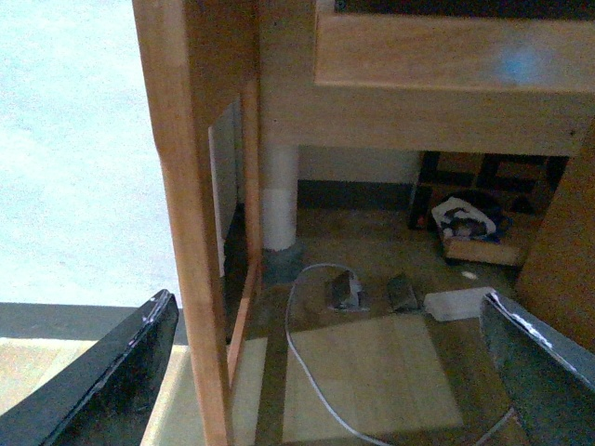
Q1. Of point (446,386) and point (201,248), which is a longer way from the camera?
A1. The farther one is point (446,386).

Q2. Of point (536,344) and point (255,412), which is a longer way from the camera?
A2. The farther one is point (255,412).

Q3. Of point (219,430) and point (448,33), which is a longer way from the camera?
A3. The farther one is point (219,430).

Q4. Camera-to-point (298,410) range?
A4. That's 71.3 cm.

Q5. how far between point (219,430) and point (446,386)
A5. They're about 48.7 cm apart.

